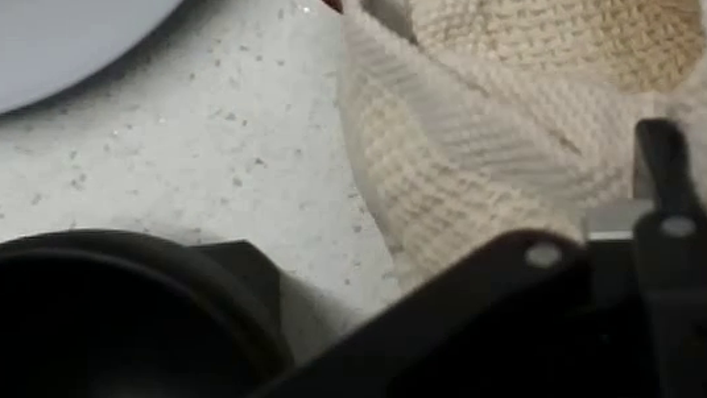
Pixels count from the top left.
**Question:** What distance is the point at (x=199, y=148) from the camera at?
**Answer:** about 12.4 inches

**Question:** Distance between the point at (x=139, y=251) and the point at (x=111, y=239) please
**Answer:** about 0.4 inches

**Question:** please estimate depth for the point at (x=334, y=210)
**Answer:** about 12.3 inches

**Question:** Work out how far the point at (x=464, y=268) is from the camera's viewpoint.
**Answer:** about 4.8 inches

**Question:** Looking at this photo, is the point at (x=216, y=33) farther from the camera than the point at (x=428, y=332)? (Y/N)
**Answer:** Y

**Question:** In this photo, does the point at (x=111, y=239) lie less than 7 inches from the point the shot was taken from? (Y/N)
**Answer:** N

